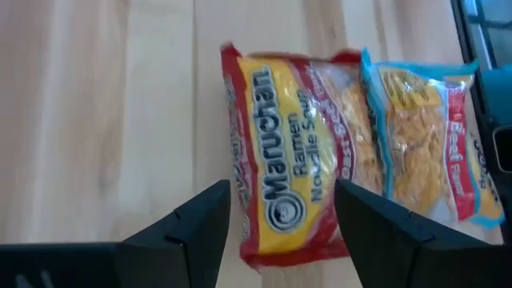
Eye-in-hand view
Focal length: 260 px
In this image, the blue-edged packet at (438, 181) sits on the gripper's right.
In the pointing direction, the distance still to close between the jaws and the blue-edged packet at (438, 181) is 5.9 cm.
